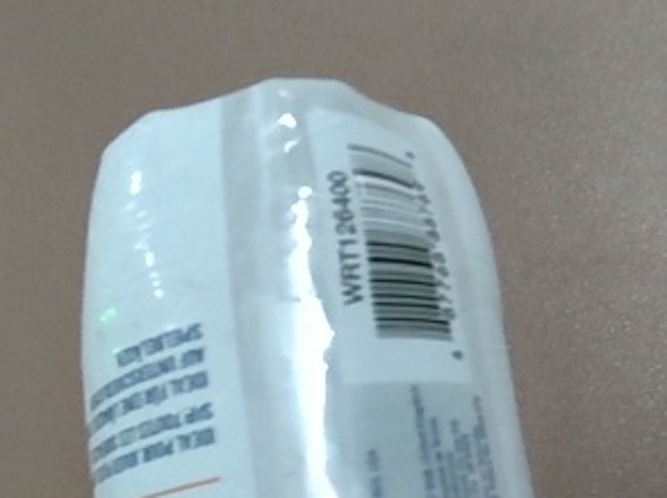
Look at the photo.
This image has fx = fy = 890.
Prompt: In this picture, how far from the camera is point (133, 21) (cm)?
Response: 23.7 centimetres.

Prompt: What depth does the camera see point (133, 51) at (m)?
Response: 0.234 metres.

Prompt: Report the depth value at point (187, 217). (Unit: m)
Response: 0.128 metres.

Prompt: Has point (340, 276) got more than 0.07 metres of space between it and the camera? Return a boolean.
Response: True

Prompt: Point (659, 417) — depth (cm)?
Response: 17.2 centimetres.

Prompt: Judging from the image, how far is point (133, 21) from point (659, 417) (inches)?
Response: 6.3 inches.

